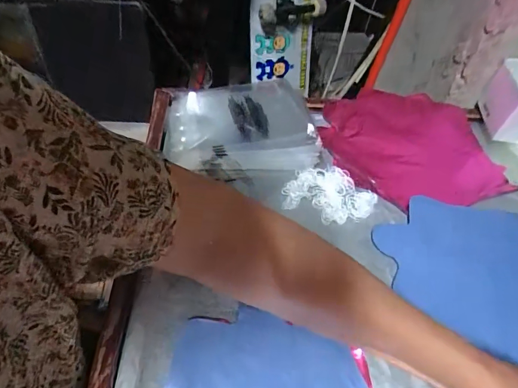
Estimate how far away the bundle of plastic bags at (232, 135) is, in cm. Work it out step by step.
Edges: (162, 146), (315, 128)
True size ~ 21.8 cm
Size in pixels = sqrt((315 - 162)**2 + (146 - 128)**2) = 154 px
Focal length ~ 380 px
Depth = focal length * true size / size in pixels = 380 * 21.8 / 154 = 53.8 cm
